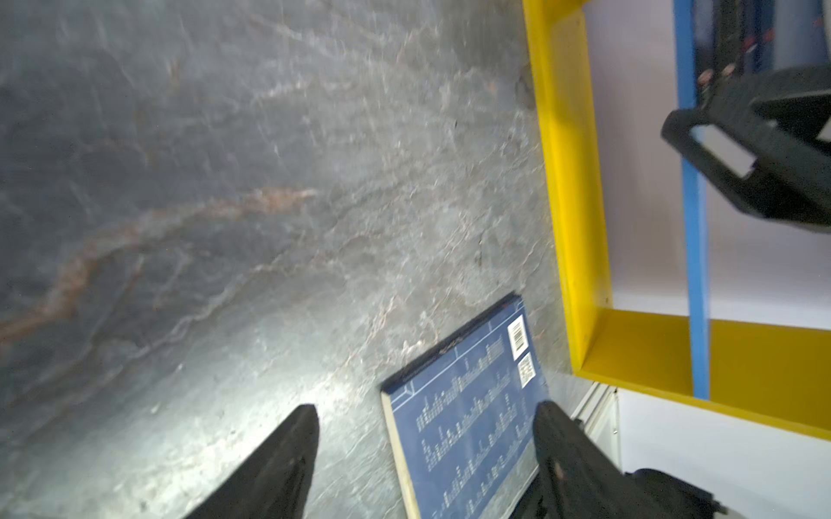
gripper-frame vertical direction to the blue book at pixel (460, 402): down
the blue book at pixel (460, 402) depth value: 233 mm
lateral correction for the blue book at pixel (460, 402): right
